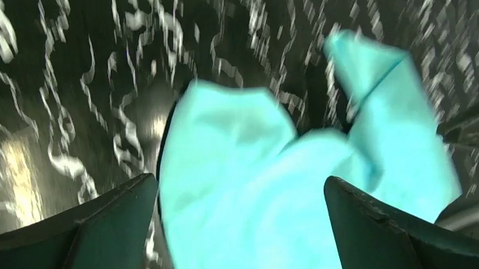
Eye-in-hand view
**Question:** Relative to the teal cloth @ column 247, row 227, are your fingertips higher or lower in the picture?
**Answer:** higher

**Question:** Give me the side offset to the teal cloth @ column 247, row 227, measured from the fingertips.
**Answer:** 0.5 centimetres right

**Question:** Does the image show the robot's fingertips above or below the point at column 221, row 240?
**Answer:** above

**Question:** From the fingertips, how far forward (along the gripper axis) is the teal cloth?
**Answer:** about 7.6 centimetres

